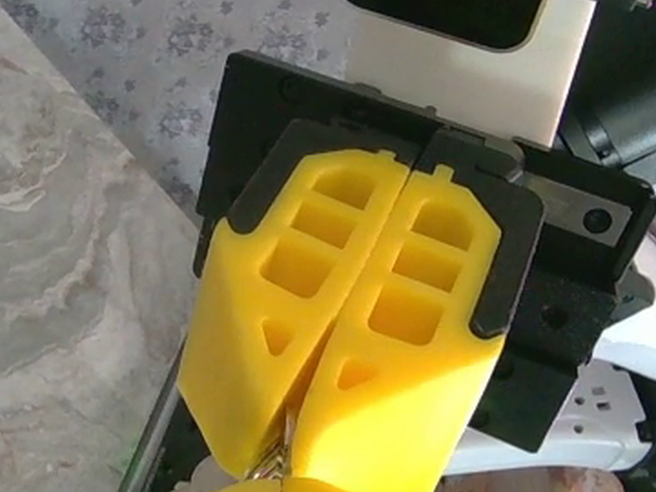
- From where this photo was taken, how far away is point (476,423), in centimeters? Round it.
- 18 cm
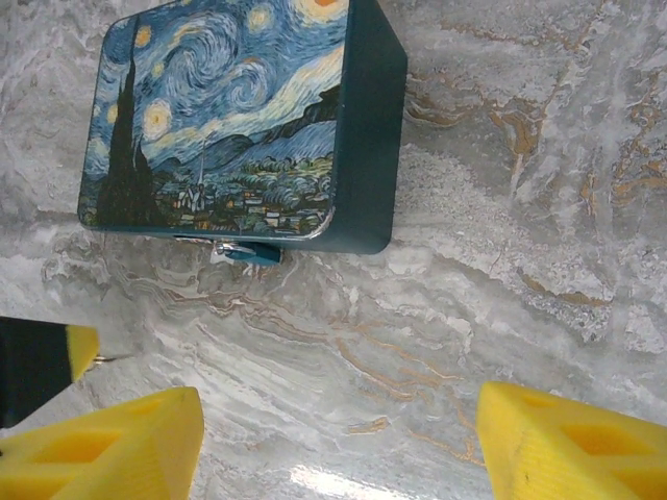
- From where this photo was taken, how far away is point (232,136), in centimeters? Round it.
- 19 cm
